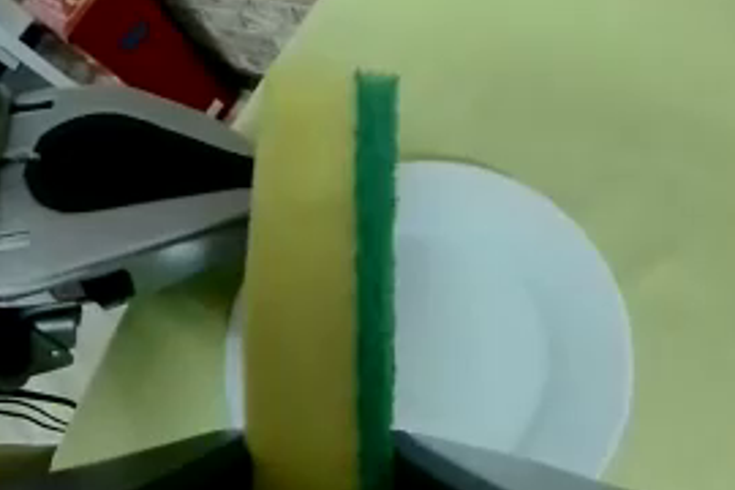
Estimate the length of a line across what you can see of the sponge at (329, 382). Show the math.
Actual size ≈ 3.3 cm
Edge pixels: (246, 382), (393, 382)
Size in the image = 393 - 246 = 147 px
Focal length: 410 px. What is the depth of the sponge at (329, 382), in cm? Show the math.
Depth = focal length × actual size / size in the image = 410 × 3.3 / 147 = 9.2 cm
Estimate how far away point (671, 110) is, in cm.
15.4
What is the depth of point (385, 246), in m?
0.098
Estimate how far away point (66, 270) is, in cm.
10.9
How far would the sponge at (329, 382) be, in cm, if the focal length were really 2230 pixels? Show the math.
Depth = focal length × actual size / size in the image = 2230 × 3.3 / 147 = 50.1 cm
